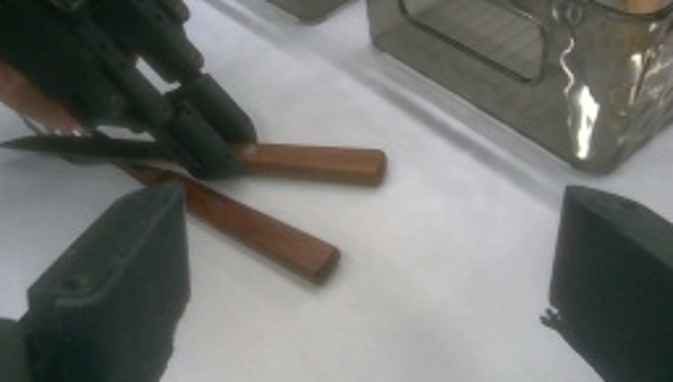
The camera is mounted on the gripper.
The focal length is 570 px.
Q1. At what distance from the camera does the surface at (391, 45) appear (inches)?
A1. 11.9

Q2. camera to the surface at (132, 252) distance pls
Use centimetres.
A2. 7.4

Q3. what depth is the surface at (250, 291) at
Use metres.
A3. 0.223

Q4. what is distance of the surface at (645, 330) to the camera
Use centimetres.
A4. 8.0

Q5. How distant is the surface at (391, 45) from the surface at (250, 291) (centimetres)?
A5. 15.4

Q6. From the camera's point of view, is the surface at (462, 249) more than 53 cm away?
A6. No.

